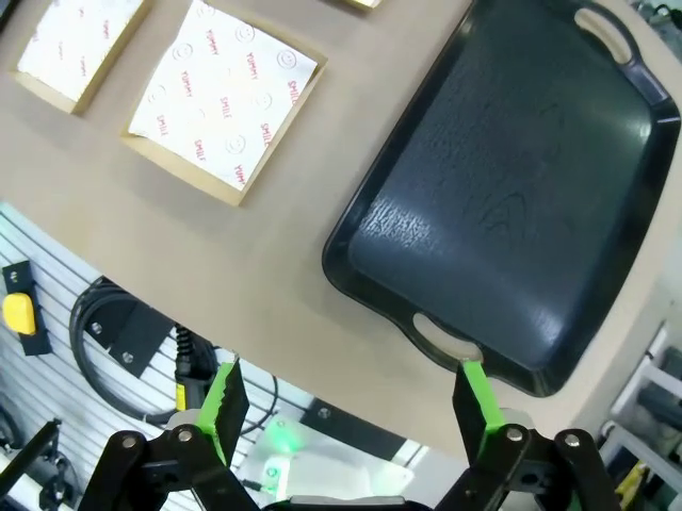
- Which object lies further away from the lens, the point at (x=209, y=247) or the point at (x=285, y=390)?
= point at (x=285, y=390)
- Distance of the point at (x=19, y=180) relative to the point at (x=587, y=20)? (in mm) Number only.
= 640
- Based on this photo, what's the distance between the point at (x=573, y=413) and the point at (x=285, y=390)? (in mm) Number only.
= 376
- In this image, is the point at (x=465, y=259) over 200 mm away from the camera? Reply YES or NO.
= YES
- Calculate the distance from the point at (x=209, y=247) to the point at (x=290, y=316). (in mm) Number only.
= 94
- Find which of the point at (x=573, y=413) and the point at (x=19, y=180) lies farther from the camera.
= point at (x=573, y=413)
